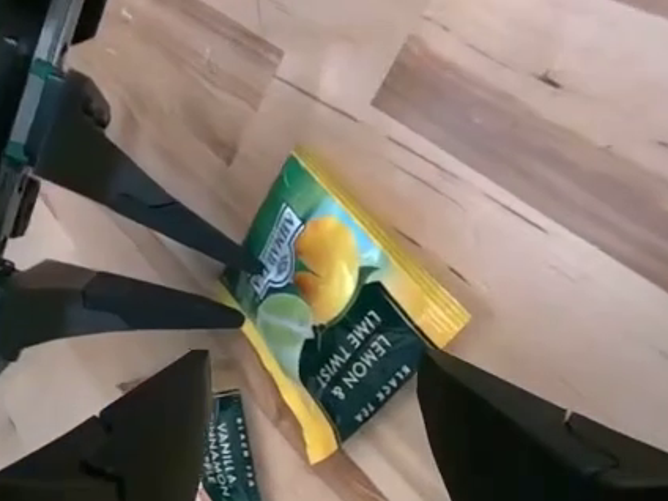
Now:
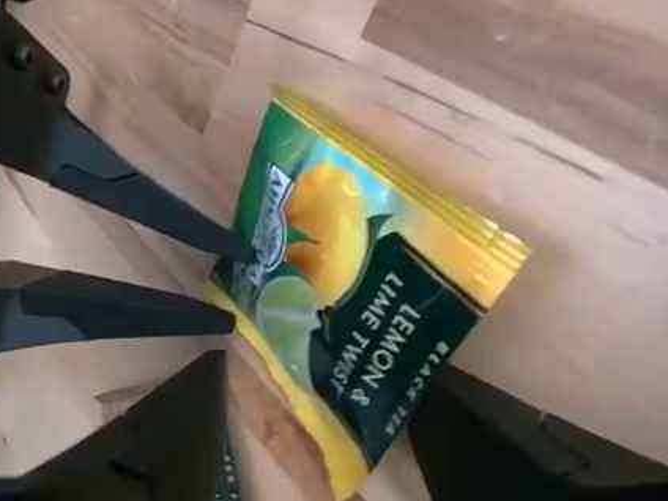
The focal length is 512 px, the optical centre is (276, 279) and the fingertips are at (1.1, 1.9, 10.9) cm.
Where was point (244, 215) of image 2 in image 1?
[255, 235]
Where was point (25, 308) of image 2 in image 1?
[86, 304]
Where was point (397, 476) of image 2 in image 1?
[384, 450]
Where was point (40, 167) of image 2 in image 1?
[103, 195]
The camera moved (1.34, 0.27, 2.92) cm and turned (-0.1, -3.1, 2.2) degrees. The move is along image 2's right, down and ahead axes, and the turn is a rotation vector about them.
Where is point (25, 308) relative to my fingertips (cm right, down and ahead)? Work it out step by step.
In image 1: (86, 304)
Lens distortion: small
Corrected for the turn = (86, 304) rotated by (0.1, 3.1, -2.2) degrees = (118, 309)
Parallax in x = 118 - 25 = 93 px
Pixels from centre = 118 - 276 = -158 px
Depth = (focal length * move right - pixels from centre * move ahead) / parallax = (512 * 1.34 - (-158) * 2.92) / 93 = (686.08 - (-461.36)) / 93 = 1147.44 / 93 = 12.3 cm
Right of the camera = (x - centre x) * depth / focal length = (25 - 276) * 12.3 / 512 = -6.0 cm
Down from the camera = (y - centre y) * depth / focal length = (308 - 279) * 12.3 / 512 = 0.7 cm
Offset = (right, down, depth) - fingertips = (-6.0, 0.7, 12.3) - (1.1, 1.9, 10.9) = (-7.1, -1.2, 1.4) cm
Between the fingers? no
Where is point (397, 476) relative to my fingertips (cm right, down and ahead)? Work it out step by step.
In image 1: (384, 450)
Lens distortion: small
Corrected for the turn = (384, 450) rotated by (0.1, 3.1, -2.2) degrees = (420, 446)
Parallax in y = 446 - 476 = -30 px
Pixels from centre = 446 - 279 = 167 px
Depth = (focal length * move down - pixels from centre * move ahead) / parallax = (512 * 0.27 - 167 * 2.92) / (-30) = (138.24 - 487.64) / (-30) = -349.4 / (-30) = 11.6 cm
Right of the camera = (x - centre x) * depth / focal length = (397 - 276) * 11.6 / 512 = 2.7 cm
Down from the camera = (y - centre y) * depth / focal length = (476 - 279) * 11.6 / 512 = 4.5 cm
Offset = (right, down, depth) - fingertips = (2.7, 4.5, 11.6) - (1.1, 1.9, 10.9) = (1.6, 2.6, 0.7) cm
Between the fingers? no
